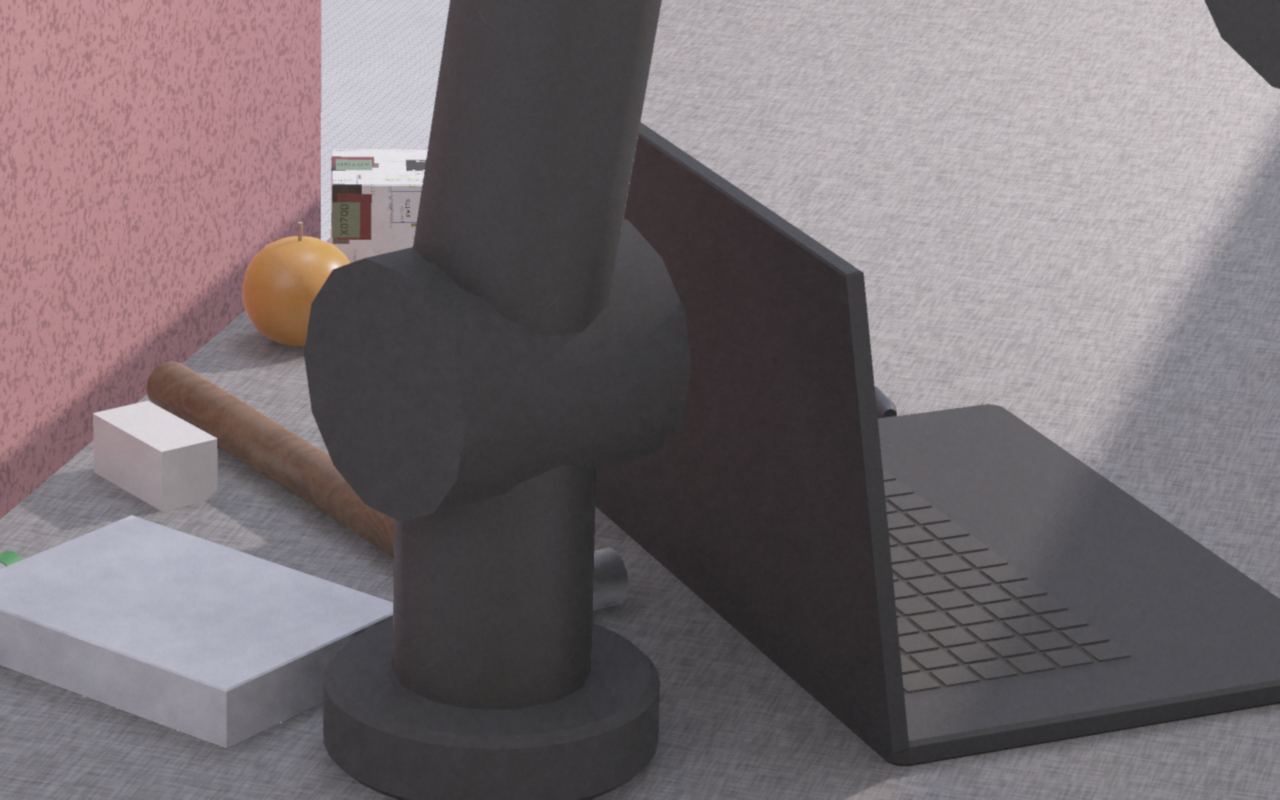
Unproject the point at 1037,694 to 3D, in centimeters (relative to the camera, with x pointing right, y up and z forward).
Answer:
(17.2, -12.8, 192.0)

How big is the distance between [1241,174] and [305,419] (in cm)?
70.4

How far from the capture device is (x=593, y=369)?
1.788 m

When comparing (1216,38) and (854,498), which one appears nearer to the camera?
(854,498)

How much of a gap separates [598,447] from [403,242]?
0.595 m

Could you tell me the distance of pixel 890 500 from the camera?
212.6cm

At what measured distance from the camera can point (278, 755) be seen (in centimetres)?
186.8

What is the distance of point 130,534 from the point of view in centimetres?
202.1

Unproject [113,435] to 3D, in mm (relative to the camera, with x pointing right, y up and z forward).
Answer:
(-255, -17, 2145)

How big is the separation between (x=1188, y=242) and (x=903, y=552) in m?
0.550

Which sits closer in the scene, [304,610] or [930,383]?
[304,610]

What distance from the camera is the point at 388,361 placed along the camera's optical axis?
178.1cm

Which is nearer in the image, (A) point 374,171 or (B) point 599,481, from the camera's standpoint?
(B) point 599,481

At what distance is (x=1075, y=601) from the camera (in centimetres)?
201.8

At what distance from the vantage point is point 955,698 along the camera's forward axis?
191.3 centimetres

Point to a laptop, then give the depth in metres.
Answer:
(973,516), 2.113 metres

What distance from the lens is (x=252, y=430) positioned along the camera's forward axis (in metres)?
2.163

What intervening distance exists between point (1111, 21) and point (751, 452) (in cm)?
114.0
